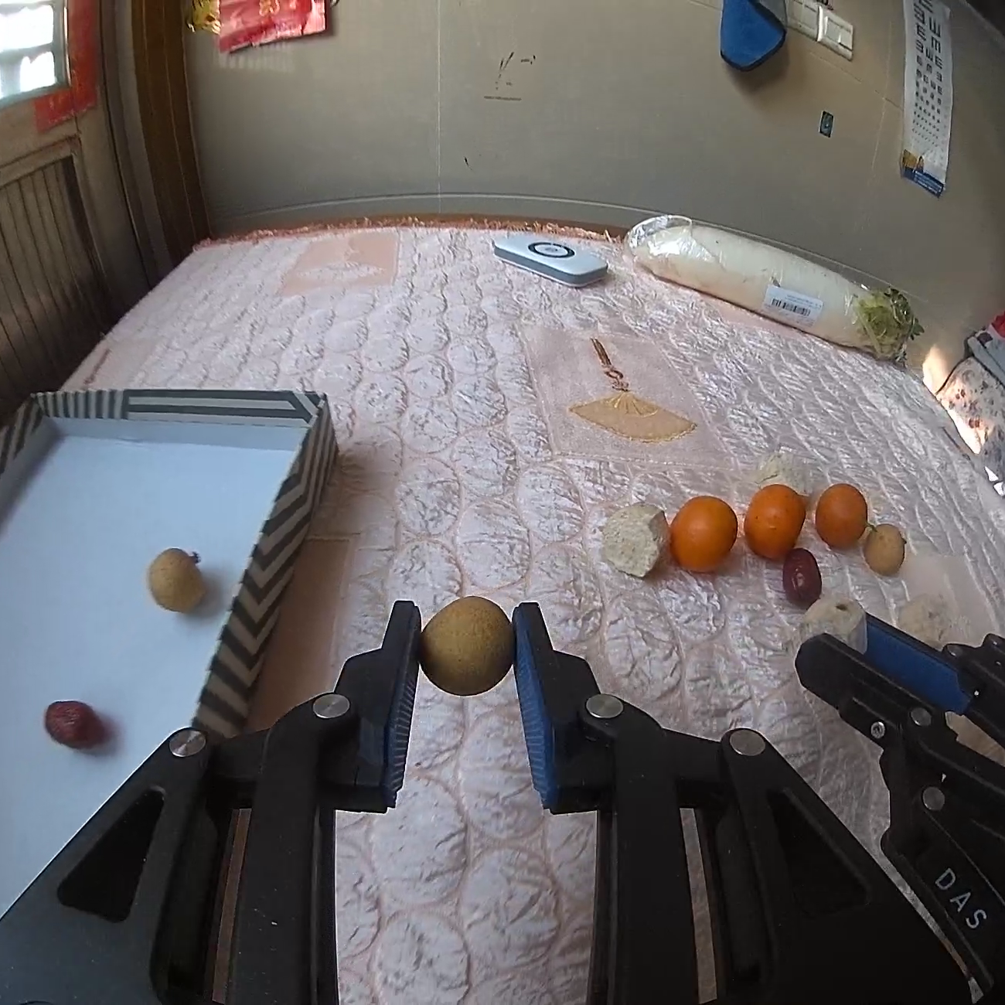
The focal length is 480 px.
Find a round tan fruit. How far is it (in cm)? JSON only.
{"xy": [468, 646], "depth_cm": 10.8}
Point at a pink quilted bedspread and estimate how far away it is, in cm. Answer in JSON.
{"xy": [470, 372], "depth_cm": 27.5}
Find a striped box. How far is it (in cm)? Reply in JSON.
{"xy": [273, 534], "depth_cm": 15.7}
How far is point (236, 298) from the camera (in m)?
0.351
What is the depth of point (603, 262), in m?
0.372
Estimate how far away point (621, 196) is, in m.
0.596
